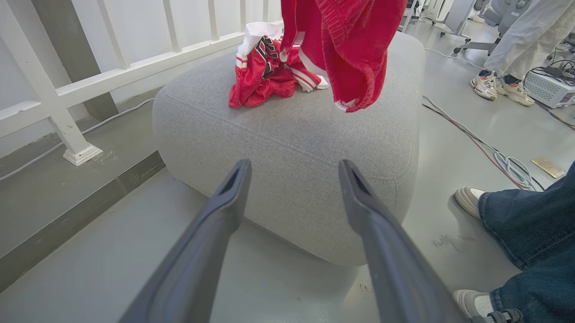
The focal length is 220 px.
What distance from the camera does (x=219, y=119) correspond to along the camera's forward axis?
1.276 feet

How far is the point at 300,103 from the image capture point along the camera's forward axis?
0.399 meters

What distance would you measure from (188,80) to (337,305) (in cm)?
57.4

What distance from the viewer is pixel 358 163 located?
334mm

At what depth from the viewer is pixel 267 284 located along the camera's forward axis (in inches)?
18.98

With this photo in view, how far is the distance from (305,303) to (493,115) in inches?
60.07

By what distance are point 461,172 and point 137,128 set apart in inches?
46.86

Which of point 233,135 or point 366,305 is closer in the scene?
point 233,135

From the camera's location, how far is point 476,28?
312.8 centimetres

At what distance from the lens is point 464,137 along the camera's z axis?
40.61 inches

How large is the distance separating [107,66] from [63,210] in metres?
0.518

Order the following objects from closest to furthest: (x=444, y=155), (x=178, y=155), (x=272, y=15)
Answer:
1. (x=178, y=155)
2. (x=444, y=155)
3. (x=272, y=15)

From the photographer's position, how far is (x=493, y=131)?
1.104m

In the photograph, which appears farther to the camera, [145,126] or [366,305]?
[145,126]

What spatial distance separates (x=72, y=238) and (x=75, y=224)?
0.110ft

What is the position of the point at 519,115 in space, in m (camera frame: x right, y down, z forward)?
(1.468, -0.246, 1.316)

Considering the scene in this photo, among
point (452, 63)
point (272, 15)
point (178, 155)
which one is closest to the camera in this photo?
point (178, 155)

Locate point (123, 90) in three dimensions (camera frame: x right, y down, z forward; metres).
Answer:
(-0.626, -0.241, 0.813)

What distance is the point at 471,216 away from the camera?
0.677 meters

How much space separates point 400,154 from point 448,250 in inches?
17.23

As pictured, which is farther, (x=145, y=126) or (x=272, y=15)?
(x=272, y=15)

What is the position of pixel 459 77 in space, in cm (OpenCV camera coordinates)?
(134.2, -59.6, 166.6)

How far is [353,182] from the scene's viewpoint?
93 millimetres
